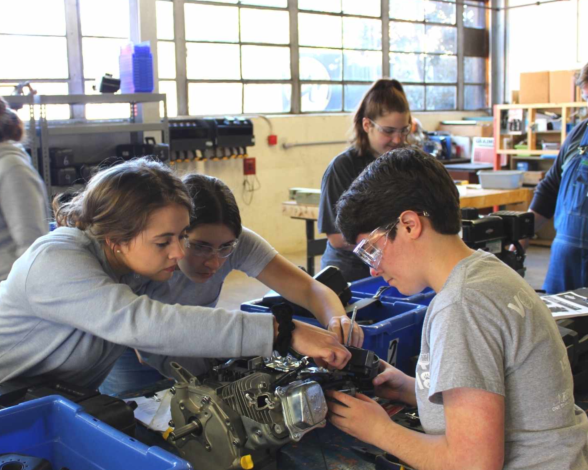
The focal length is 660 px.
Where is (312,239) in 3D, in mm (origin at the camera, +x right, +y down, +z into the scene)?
(115, 27, 4081)

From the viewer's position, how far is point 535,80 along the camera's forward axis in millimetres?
6633

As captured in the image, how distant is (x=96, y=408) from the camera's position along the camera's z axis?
1.24 metres

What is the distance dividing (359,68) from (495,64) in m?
2.54

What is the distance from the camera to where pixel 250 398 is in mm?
1223

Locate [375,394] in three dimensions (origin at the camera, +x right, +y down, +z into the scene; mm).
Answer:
(188, 367, 1512)

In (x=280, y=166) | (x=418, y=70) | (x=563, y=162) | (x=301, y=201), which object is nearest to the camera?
(x=563, y=162)

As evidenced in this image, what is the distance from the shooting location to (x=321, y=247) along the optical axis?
3874 millimetres

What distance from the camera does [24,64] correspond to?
16.3 feet

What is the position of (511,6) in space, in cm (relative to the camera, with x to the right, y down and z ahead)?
(283, -299, 852)

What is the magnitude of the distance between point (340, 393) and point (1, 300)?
0.77m

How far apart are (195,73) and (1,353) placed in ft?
16.1

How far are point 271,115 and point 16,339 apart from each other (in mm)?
5330

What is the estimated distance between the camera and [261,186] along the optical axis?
20.8ft

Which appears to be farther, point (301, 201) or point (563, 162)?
point (301, 201)

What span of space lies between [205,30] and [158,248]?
501cm

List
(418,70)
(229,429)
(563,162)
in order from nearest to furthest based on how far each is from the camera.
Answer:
(229,429) → (563,162) → (418,70)

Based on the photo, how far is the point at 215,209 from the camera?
1712 millimetres

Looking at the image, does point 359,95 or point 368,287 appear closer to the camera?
point 368,287

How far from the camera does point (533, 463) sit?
1.06m

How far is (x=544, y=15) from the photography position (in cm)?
821

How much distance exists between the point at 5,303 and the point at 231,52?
5.17m

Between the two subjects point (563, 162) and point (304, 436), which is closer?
point (304, 436)
